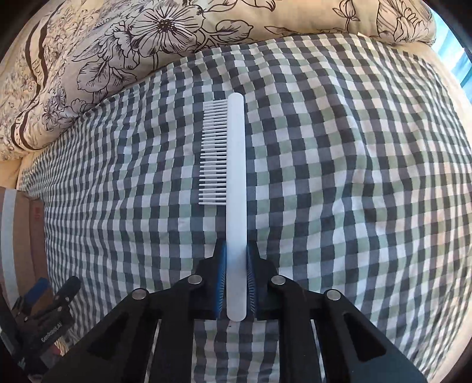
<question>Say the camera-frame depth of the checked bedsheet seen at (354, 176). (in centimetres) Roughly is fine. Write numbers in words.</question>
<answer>twelve centimetres</answer>
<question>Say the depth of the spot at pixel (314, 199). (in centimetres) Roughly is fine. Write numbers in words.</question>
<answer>twelve centimetres</answer>
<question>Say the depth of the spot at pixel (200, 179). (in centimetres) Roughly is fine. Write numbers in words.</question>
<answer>fourteen centimetres</answer>
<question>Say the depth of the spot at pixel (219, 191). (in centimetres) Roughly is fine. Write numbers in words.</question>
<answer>thirteen centimetres</answer>
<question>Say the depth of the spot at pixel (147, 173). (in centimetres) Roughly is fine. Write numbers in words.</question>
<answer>fifteen centimetres</answer>
